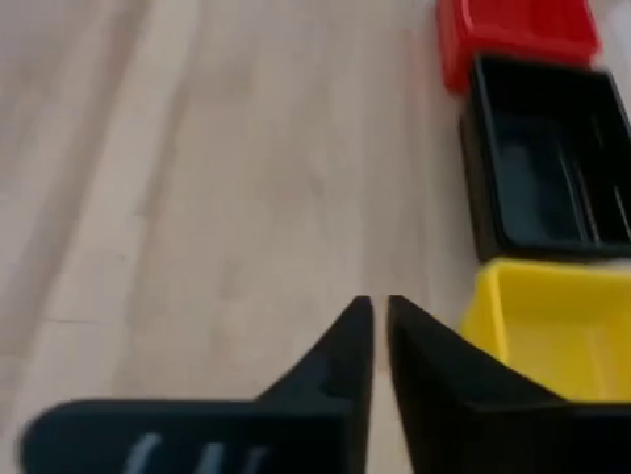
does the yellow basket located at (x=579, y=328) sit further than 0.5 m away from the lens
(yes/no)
no
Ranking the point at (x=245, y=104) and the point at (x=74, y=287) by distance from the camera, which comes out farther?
the point at (x=245, y=104)
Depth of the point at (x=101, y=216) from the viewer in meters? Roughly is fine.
0.28 m
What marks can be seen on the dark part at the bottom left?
Pale, slanted streaks
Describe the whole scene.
A blurry view looks down on a pale, wood-like surface that is mostly empty. Along the right side are a red container, a black container and a yellow container, one after another from top to bottom. Dark gripper parts show at the bottom of the view.
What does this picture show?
It shows a light wooden-looking surface with red, black and yellow open containers along the right side and a dark gripper at the bottom.
